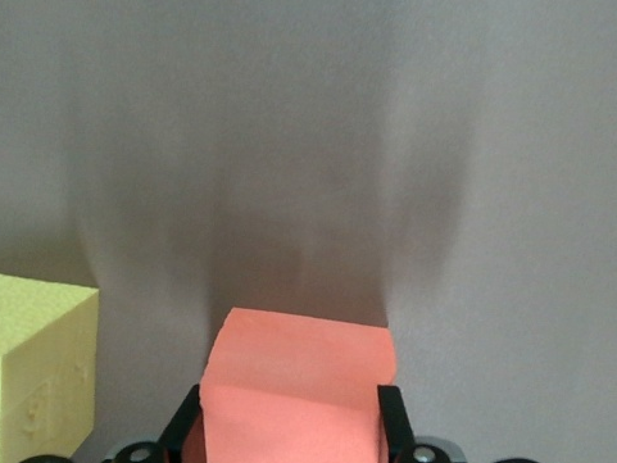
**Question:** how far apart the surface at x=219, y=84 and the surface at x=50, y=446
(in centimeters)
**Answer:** 13.9

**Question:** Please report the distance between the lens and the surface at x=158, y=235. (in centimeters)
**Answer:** 18.8

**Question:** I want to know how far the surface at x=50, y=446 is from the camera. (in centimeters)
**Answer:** 17.2

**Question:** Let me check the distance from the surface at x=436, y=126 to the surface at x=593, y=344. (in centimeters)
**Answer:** 10.6

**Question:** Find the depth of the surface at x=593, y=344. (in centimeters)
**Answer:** 18.9

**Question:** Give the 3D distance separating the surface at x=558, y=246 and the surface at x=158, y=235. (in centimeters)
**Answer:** 15.0

